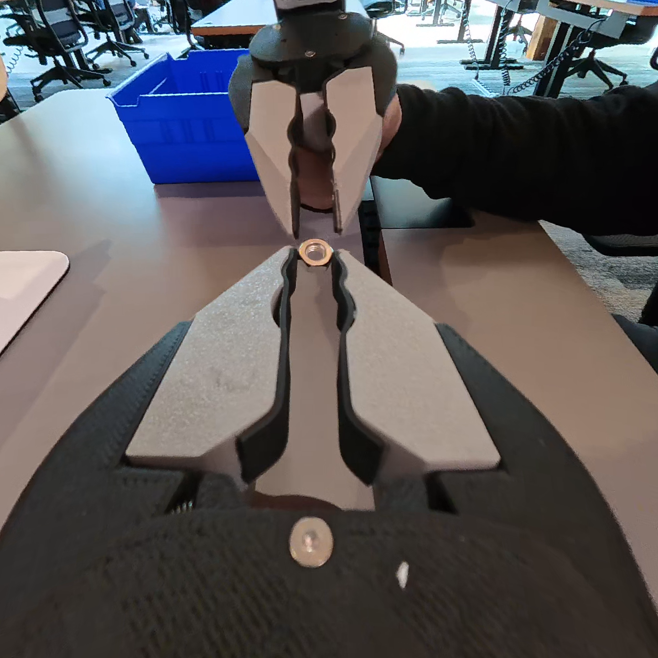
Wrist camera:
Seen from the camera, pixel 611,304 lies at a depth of 1.338 m.
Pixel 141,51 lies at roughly 3.611 m from the camera.
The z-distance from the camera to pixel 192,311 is 0.286 m.
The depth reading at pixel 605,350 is 0.264 m.
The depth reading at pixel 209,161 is 0.398 m.
